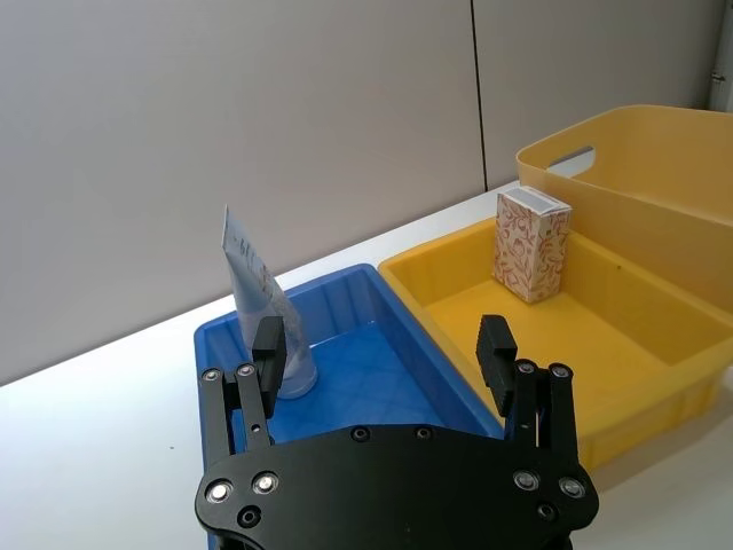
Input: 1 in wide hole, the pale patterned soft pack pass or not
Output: no
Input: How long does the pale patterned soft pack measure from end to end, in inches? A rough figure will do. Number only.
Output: 4
